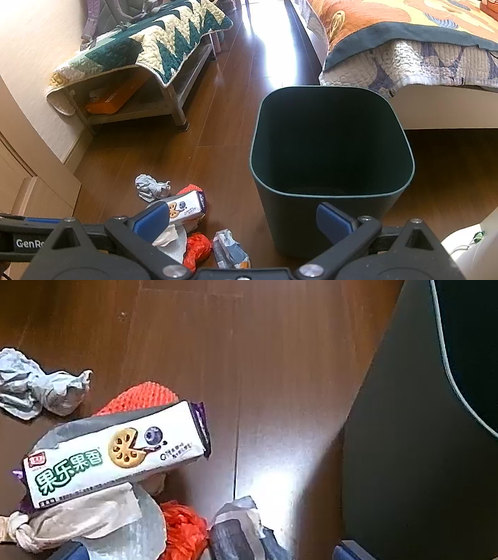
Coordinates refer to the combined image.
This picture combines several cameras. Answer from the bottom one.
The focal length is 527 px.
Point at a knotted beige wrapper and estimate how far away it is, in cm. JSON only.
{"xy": [57, 527], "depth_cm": 44.4}
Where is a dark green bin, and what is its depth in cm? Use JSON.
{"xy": [418, 450], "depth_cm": 32.6}
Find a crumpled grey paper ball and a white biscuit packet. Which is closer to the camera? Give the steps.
Crumpled grey paper ball: at (31, 391), depth ≈ 53.6 cm
White biscuit packet: at (117, 460), depth ≈ 44.4 cm
Comparison: 44.4 < 53.6
Closer: white biscuit packet
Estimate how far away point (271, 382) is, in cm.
59.5
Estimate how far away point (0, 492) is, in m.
0.501
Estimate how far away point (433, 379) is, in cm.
29.2
